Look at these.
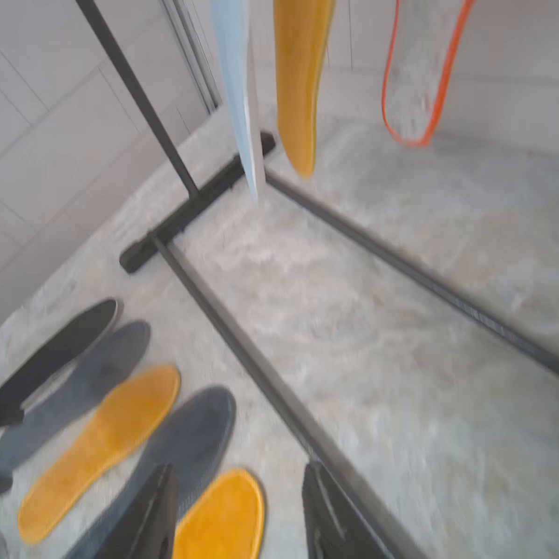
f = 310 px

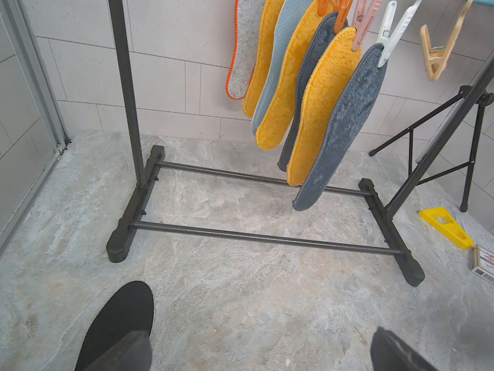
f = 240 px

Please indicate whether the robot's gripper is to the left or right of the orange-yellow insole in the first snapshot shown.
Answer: right
